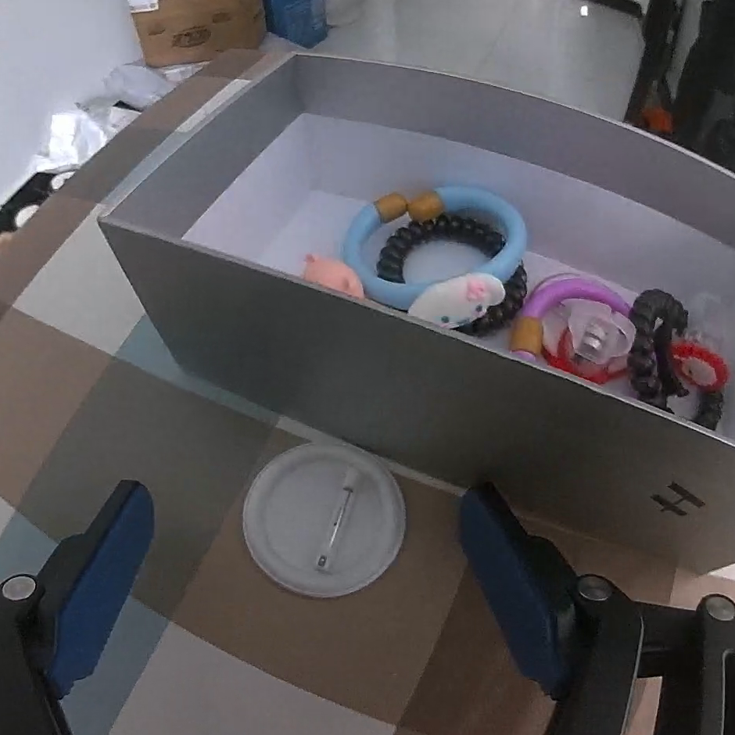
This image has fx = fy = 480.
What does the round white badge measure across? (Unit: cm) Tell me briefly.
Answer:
4.2 cm
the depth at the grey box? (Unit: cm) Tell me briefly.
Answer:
Estimated at 9.3 cm.
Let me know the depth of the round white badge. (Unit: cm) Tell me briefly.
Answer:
About 11.9 cm.
